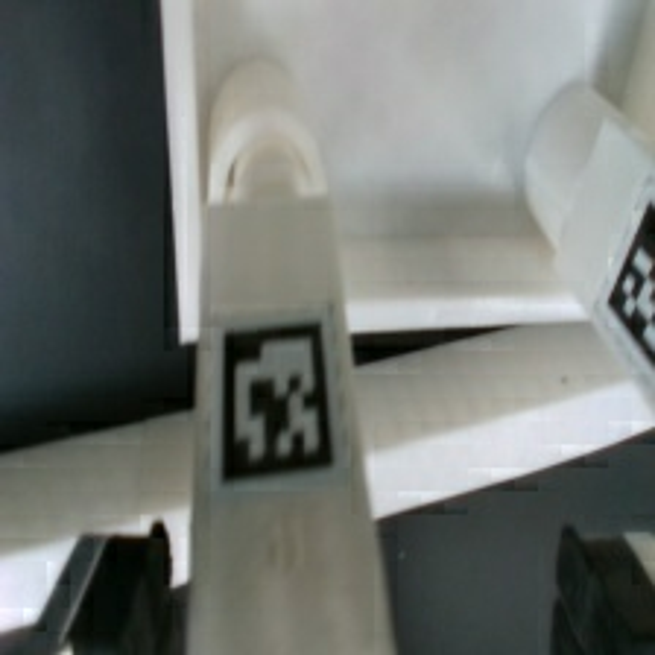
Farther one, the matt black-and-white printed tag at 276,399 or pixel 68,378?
pixel 68,378
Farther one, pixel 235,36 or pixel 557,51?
pixel 557,51
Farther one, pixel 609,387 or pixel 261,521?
pixel 609,387
